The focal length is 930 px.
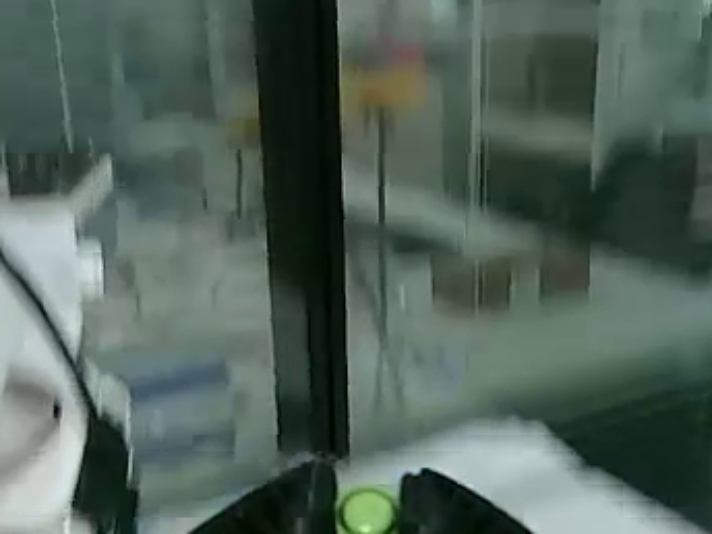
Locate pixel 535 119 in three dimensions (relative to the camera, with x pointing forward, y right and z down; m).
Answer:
(0.864, 0.165, -0.135)

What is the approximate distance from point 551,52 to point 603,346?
30.1 centimetres

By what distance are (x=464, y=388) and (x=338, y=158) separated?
26.0 centimetres

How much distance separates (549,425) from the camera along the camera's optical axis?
0.937 m

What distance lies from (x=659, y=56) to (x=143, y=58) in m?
0.485

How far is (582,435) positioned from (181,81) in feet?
1.749

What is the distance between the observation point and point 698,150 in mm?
950

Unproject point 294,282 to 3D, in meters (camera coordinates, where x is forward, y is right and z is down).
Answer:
(0.807, -0.052, 0.014)

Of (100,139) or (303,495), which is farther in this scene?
(100,139)

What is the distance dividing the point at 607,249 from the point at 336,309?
300mm

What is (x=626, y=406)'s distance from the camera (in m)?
0.975

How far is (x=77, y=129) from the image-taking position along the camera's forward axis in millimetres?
722

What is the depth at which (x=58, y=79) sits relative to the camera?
710mm

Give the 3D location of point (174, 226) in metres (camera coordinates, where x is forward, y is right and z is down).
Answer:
(0.767, -0.145, -0.032)

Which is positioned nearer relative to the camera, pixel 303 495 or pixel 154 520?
pixel 303 495

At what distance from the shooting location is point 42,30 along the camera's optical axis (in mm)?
699

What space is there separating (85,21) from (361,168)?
0.238 metres

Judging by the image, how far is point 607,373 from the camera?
956 millimetres

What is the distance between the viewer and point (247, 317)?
80.4cm

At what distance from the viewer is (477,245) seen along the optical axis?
865 millimetres
